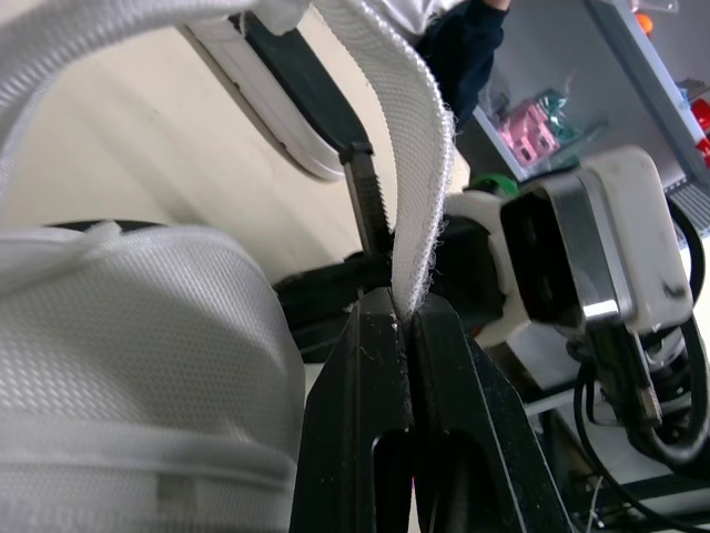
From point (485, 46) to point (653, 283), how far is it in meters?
0.905

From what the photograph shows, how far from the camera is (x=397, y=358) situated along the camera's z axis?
67mm

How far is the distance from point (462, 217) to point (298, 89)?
0.171 m

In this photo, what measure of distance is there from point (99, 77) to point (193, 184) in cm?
6.4

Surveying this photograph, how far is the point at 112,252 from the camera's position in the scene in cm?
9.1

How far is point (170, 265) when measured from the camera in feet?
0.318

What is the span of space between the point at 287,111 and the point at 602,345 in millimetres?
226

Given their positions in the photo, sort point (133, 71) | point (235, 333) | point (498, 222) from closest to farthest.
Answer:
1. point (235, 333)
2. point (498, 222)
3. point (133, 71)

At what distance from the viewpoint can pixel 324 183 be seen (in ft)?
0.998

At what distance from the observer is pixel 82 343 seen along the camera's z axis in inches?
3.12

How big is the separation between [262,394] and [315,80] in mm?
263

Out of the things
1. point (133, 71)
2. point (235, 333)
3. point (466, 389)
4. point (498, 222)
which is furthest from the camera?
point (133, 71)

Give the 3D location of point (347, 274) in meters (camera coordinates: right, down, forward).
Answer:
(-0.003, 0.003, 0.156)

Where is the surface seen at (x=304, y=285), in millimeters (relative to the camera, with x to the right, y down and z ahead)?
(-18, 7, 157)

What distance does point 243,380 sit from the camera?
97 mm

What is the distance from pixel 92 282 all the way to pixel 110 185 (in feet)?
0.367

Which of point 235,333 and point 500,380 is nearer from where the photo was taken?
point 500,380

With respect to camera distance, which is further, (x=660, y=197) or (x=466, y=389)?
(x=660, y=197)

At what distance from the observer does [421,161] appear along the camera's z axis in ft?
0.248

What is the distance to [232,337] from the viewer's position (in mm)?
100

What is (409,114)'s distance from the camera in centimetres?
7.3

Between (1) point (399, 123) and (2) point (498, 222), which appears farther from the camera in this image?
(2) point (498, 222)

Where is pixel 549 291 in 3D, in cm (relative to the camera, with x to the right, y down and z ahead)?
(5.5, 0.7, 12.3)
